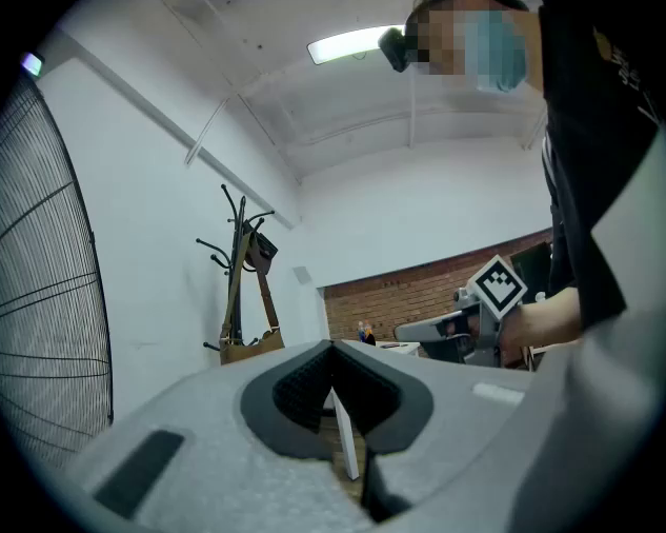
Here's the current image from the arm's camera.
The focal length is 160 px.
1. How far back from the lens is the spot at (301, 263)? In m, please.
~1.796 m.
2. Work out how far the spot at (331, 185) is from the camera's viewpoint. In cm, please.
~204.5 cm.
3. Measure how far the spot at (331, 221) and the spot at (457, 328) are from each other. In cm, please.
~185.3 cm.
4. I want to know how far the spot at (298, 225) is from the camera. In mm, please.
~1924 mm.
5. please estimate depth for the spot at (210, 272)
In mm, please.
~756 mm.
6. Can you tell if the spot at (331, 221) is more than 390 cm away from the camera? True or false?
False.
